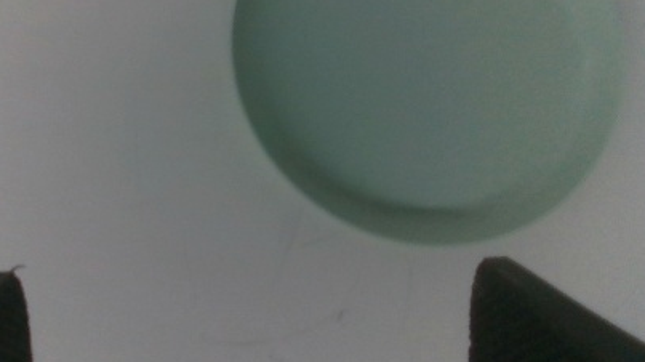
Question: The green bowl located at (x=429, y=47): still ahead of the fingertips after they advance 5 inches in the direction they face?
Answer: yes

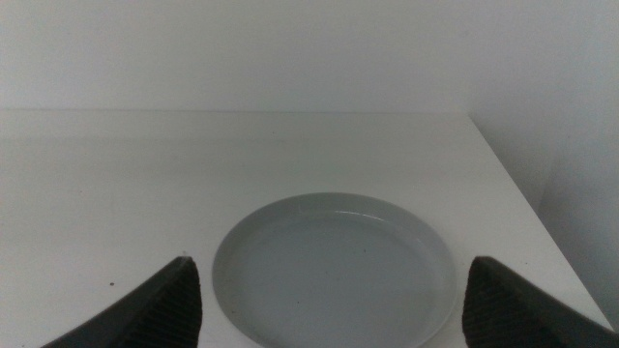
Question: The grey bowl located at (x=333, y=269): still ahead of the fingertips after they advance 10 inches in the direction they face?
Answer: no

